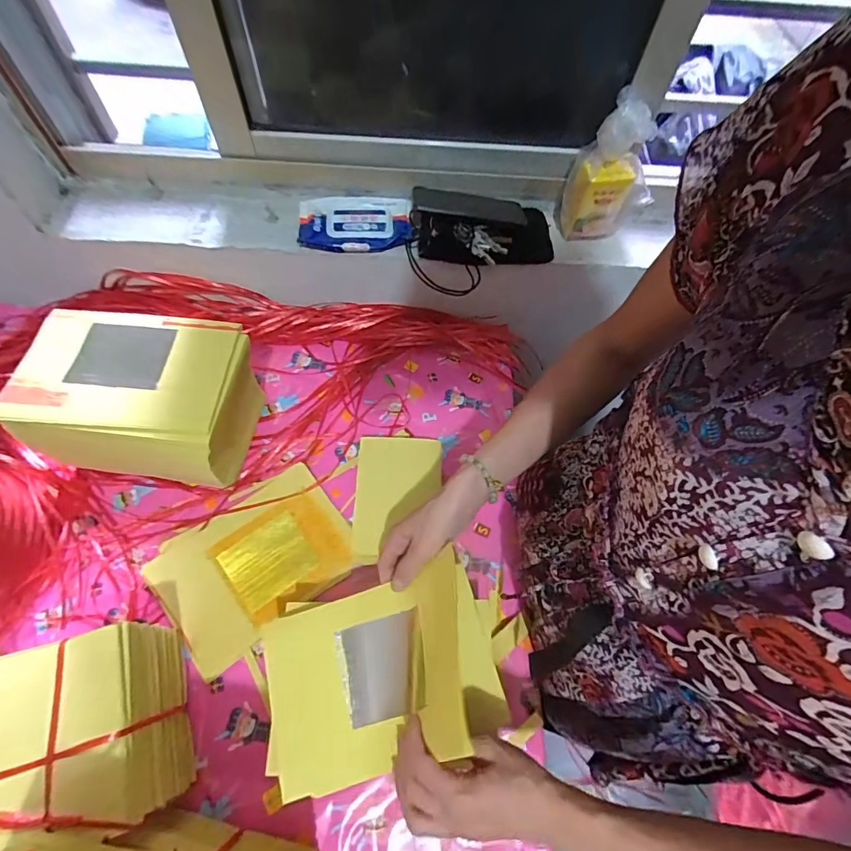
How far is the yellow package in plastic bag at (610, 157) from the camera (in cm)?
60.7
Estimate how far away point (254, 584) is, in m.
0.564
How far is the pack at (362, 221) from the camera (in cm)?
66.5
